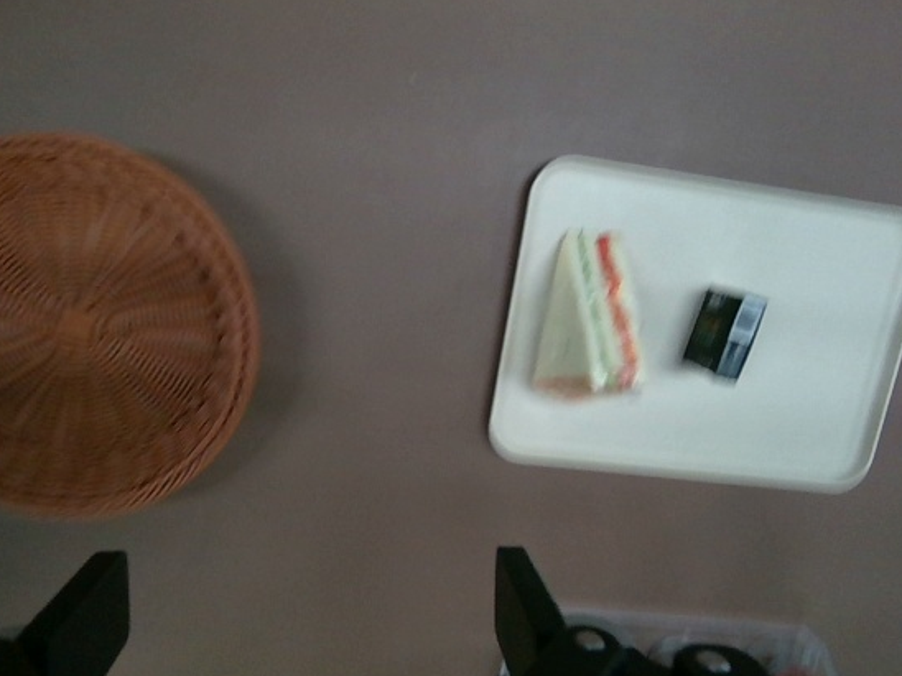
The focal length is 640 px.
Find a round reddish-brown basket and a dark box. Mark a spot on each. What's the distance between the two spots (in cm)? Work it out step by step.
Round reddish-brown basket: at (66, 324), depth: about 51.2 cm
Dark box: at (729, 318), depth: about 53.2 cm
Offset in the image plane: about 54.5 cm
Depth offset = 53.2 - 51.2 = 2.0 cm
Total distance = sqrt(offset in the image plane^2 + depth offset^2) = sqrt(54.5^2 + 2.0^2) = 54.5 cm
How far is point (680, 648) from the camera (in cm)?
63.2
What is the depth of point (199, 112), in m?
0.508
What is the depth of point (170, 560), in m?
0.570
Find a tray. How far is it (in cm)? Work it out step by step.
Position in the image: (835, 263)
Edge pixels: (685, 477), (733, 183)
Size in pixels = sqrt((733 - 685)^2 + (477 - 183)^2) = 298 px
Actual size: about 27.4 cm
Distance from the camera = focal length * actual size / size in pixels = 640 * 27.4 / 298 = 58.8 cm
